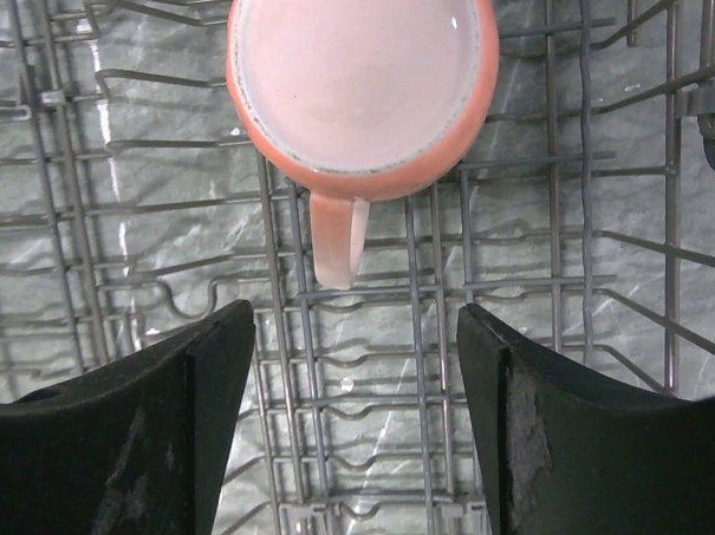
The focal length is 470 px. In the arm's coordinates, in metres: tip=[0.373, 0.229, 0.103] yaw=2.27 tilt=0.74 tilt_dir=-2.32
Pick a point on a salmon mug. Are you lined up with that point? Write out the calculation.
Salmon mug: at (362, 77)
Spot straight below the gripper: (386, 262)
Error right in the picture ≈ 0.000 m
Error up in the picture ≈ 0.069 m
Picture right, in the arm's axes = (cos(yaw), sin(yaw)) = (cos(2.27), sin(2.27)) = (-0.644, 0.765)
Picture up, in the arm's axes = (-sin(yaw), cos(yaw)) = (-0.765, -0.644)
Move = error right × picture right + error up × picture up = 0.000 × (-0.644, 0.765) + 0.069 × (-0.765, -0.644) = (-0.053, -0.044) m
Target = tip + move = (0.373, 0.229) + (-0.053, -0.044) = (0.320, 0.185) m
Length of the move = √((-0.053)² + (-0.044)²) = 0.069 m
Lined up (within 0.02 m)? 0.069 ≥ 0.02, so no
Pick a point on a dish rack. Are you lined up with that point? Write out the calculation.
Dish rack: at (628, 147)
Spot straight below the gripper: (386, 262)
Error right in the picture ≈ 0.116 m
Error up in the picture ≈ 0.059 m
Picture right, in the arm's axes = (cos(yaw), sin(yaw)) = (cos(2.27), sin(2.27)) = (-0.644, 0.765)
Picture up, in the arm's axes = (-sin(yaw), cos(yaw)) = (-0.765, -0.644)
Move = error right × picture right + error up × picture up = 0.116 × (-0.644, 0.765) + 0.059 × (-0.765, -0.644) = (-0.120, 0.051) m
Target = tip + move = (0.373, 0.229) + (-0.120, 0.051) = (0.253, 0.280) m
Length of the move = √((-0.120)² + 0.051²) = 0.130 m
Lined up (within 0.02 m)? 0.130 ≥ 0.02, so no
